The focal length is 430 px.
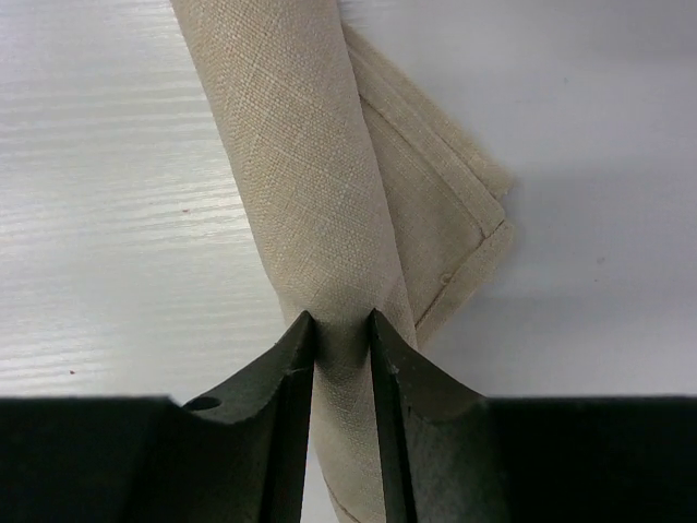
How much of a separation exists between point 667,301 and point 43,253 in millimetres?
247

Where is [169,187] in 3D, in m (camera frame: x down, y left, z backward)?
(-0.028, 0.066, -0.157)

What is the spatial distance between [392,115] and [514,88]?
0.041 meters

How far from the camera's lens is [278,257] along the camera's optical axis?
0.134 m

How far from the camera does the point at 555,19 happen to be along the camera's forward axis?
13.3 cm

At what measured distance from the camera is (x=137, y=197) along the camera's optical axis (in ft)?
0.522

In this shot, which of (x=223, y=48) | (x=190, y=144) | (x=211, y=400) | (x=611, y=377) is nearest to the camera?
(x=211, y=400)

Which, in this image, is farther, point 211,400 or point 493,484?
point 211,400

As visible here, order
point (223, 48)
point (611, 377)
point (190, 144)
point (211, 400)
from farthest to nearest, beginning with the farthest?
point (611, 377) > point (190, 144) > point (223, 48) > point (211, 400)

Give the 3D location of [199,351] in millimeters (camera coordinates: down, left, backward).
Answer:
(38, 64, -182)

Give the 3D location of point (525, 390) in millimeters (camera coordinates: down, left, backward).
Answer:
(55, -75, -181)

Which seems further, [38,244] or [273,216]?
[38,244]

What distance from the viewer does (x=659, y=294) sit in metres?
0.163

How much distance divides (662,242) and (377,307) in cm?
11.0

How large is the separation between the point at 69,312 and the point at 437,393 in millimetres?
167

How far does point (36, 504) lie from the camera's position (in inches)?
1.16

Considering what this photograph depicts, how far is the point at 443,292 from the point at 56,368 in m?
0.173

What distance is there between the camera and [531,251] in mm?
160

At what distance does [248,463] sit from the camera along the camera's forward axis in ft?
0.179

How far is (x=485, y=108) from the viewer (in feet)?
0.469

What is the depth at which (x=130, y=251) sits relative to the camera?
0.167 metres

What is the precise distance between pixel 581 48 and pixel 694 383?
0.144m
